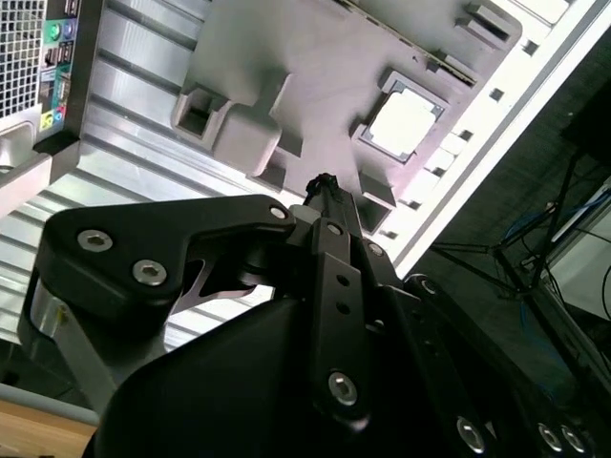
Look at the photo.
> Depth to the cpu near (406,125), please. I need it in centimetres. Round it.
31 centimetres.
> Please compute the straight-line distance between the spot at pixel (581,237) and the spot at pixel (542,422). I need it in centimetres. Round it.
139 centimetres.
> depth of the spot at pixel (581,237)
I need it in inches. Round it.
47 inches.
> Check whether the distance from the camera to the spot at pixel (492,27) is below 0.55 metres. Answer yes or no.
Yes.
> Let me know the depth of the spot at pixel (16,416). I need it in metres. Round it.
0.80 metres.
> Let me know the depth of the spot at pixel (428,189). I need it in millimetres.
362 millimetres.
